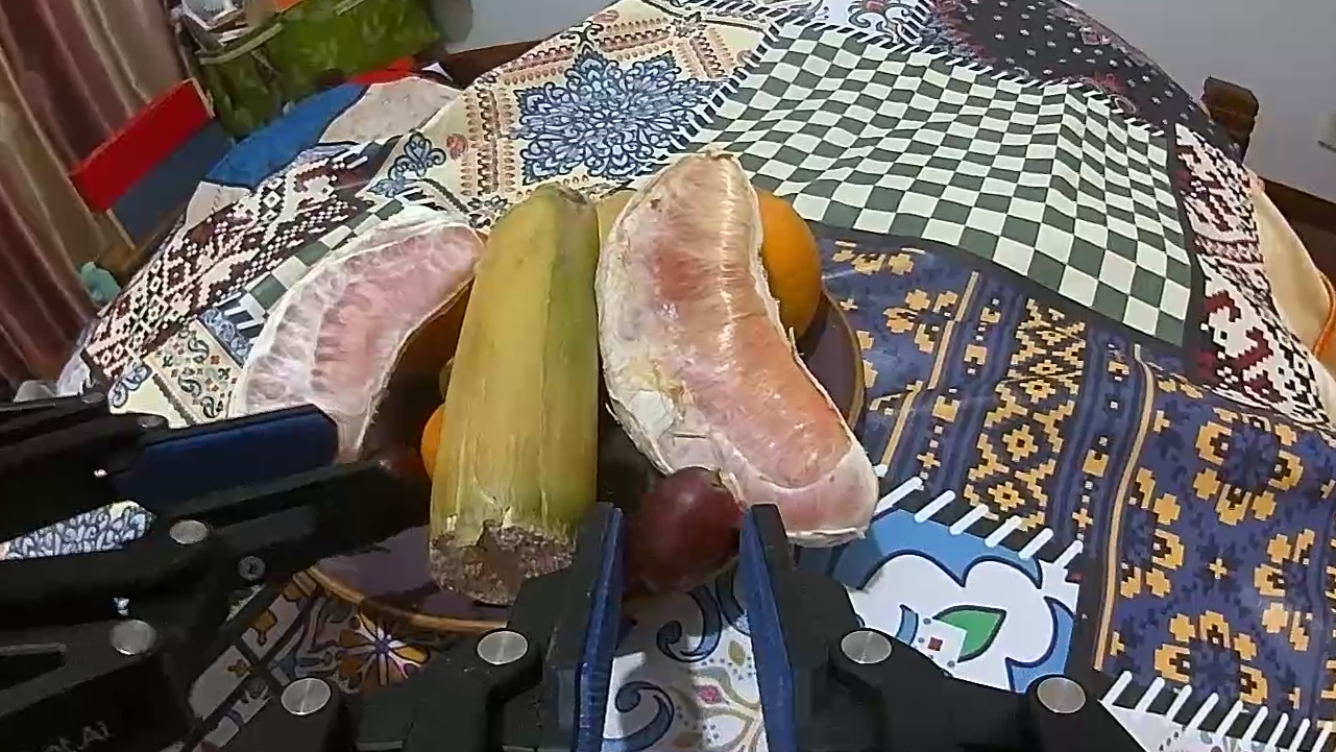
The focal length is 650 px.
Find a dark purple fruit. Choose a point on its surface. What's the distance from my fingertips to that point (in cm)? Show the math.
Where the fingertips would meet: at (680, 549), depth ~ 12.9 cm
Dark purple fruit: at (684, 524), depth ~ 12.1 cm
Ahead = object depth - fingertip depth = 12.1 - 12.9 = -0.8 cm
Right of the fingertips ~ 0.1 cm
Down from the fingertips ~ -0.7 cm
Distance = sqrt(ahead**2 + right**2 + down**2) = sqrt((-0.8)**2 + 0.1**2 + (-0.7)**2) = 1.1 cm
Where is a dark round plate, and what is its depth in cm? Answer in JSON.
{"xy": [845, 348], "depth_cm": 18.5}
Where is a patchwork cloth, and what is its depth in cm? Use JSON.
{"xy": [1006, 201], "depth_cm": 23.8}
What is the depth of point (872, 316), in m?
0.216
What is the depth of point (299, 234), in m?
0.310
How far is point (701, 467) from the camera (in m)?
0.129
